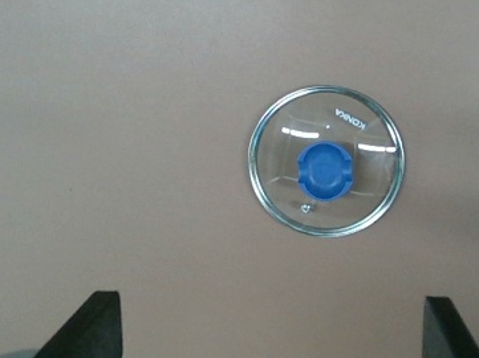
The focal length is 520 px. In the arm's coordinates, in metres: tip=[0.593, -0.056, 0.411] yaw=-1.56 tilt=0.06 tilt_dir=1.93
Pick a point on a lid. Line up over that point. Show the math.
Lid: pixel (328, 161)
Going straight down, the gripper lands at: (315, 154)
Error right in the image ≈ 0.013 m
Error up in the image ≈ -0.007 m
Image right, in the arm's axes = (cos(yaw), sin(yaw)) = (cos(-1.56), sin(-1.56)) = (0.011, -1.000)
Image up, in the arm's axes = (-sin(yaw), cos(yaw)) = (1.000, 0.011)
Move = error right × image right + error up × image up = 0.013 × (0.011, -1.000) + (-0.007) × (1.000, 0.011) = (-0.007, -0.013) m
Goal = tip + move = (0.593, -0.056) + (-0.007, -0.013) = (0.586, -0.069) m
Length of the move = √((-0.007)² + (-0.013)²) = 0.015 m
Lined up already (within 0.02 m)? 0.015 < 0.02, so yes
